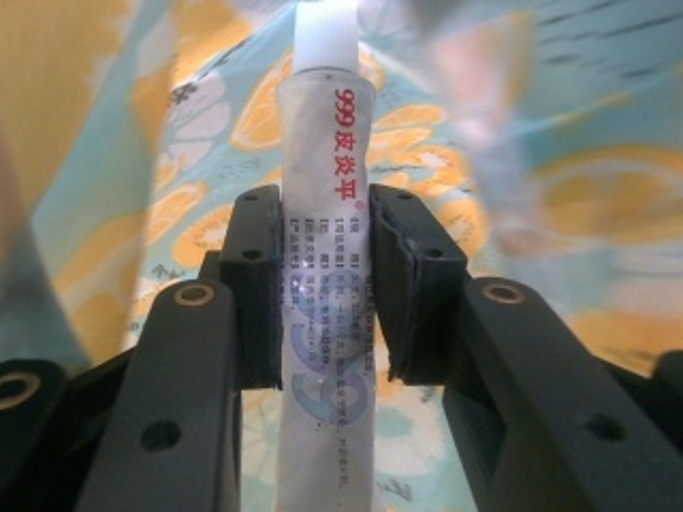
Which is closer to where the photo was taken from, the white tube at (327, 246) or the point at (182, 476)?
the point at (182, 476)
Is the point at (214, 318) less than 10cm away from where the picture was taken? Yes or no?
yes
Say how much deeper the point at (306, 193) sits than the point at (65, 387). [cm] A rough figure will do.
4cm
